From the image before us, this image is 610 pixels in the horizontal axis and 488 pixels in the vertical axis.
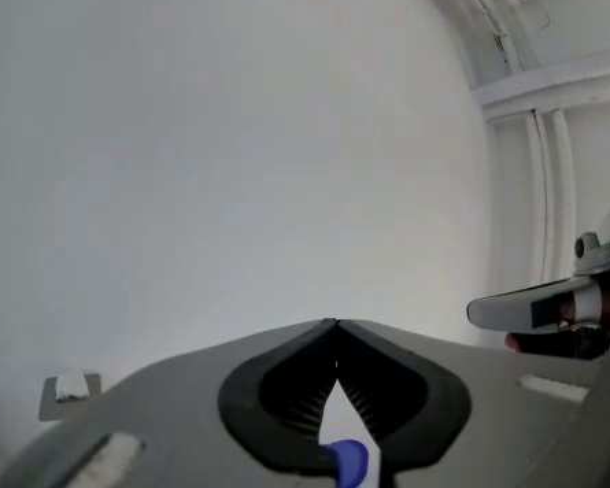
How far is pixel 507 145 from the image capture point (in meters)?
0.981

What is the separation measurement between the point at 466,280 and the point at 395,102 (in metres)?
0.885

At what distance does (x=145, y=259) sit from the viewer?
311mm

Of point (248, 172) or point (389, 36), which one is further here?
point (389, 36)

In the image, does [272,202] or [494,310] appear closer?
[494,310]

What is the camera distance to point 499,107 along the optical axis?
0.829 metres

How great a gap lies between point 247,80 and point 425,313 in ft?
2.913

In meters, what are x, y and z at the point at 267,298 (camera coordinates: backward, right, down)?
(-0.414, -0.075, 0.109)

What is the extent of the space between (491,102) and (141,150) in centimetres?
169.5

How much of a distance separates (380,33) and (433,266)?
34.73 inches

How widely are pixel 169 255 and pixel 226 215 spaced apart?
121 mm

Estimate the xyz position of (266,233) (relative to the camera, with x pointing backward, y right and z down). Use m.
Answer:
(-0.399, -0.074, -0.019)

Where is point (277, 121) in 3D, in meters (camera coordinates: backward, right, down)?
(-0.381, -0.061, -0.249)

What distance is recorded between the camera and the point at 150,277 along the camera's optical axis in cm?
31.7

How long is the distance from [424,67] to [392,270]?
33.62 inches

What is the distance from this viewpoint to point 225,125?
1.116 feet

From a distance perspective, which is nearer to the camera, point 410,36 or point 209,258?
point 209,258

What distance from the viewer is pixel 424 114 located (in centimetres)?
60.1

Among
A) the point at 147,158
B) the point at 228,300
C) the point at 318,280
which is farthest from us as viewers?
the point at 318,280

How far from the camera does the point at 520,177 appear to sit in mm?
939

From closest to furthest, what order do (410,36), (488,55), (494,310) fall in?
(494,310), (410,36), (488,55)

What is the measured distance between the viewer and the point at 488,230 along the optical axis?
968 mm

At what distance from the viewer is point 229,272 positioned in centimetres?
37.7
